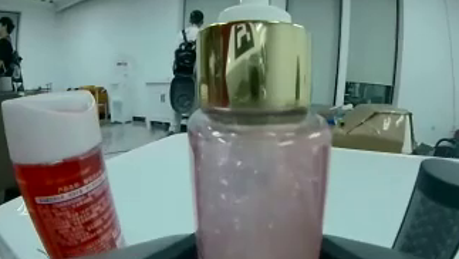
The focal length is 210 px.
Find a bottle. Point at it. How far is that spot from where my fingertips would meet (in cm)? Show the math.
Where the fingertips would meet: pixel (243, 229), depth ≈ 10.7 cm
Bottle: pixel (259, 144), depth ≈ 6.6 cm
Forward = object depth − fingertip depth = 6.6 − 10.7 = -4.1 cm
Right of the fingertips ≈ 0.8 cm
Down from the fingertips ≈ -4.8 cm
Straight-line distance = √(forward² + right² + down²) = √((-4.1)² + 0.8² + (-4.8)²) = 6.4 cm
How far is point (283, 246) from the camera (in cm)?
6.9
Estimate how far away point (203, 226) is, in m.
0.074
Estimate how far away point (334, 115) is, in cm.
221.0
